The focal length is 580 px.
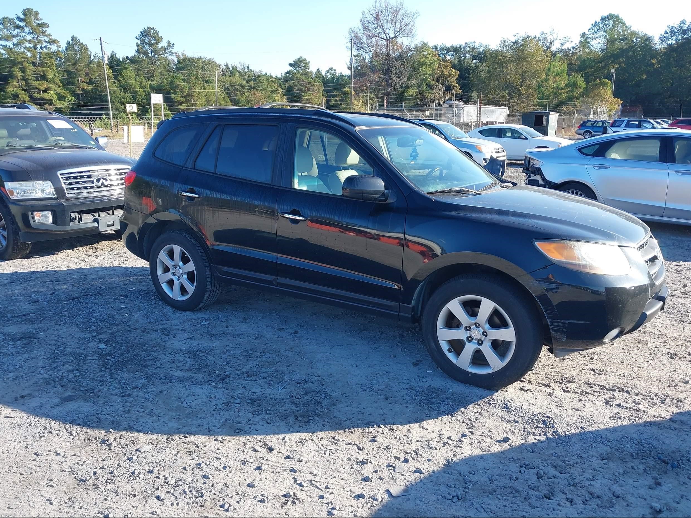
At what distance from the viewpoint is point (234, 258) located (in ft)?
16.9

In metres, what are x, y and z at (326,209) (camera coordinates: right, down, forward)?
(-0.15, -0.39, 4.54)

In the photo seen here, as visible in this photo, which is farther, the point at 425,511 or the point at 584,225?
the point at 584,225

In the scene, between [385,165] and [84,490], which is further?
[385,165]

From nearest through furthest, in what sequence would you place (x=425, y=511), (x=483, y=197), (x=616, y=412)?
1. (x=425, y=511)
2. (x=616, y=412)
3. (x=483, y=197)

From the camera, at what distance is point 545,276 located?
371 centimetres

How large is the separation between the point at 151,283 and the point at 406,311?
3.56 m

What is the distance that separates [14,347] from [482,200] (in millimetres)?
4005

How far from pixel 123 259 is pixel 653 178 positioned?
775 cm

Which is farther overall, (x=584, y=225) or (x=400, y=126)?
(x=400, y=126)

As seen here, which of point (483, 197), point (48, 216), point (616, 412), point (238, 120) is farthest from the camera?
point (48, 216)

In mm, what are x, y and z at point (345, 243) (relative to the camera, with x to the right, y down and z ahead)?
(0, -122, 4450)

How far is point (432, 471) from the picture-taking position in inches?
125

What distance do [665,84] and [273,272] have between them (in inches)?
3051

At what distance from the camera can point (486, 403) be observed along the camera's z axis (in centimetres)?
388

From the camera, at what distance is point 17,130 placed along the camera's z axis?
851cm

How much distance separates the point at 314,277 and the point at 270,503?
2096mm

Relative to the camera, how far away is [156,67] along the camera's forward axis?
54.5 m

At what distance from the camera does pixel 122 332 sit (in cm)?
515

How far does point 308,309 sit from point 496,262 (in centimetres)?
239

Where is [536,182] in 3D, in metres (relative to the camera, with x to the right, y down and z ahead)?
(3.22, -1.30, 9.82)

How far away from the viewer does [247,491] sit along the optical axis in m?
2.99

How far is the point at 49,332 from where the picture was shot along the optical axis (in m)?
5.14
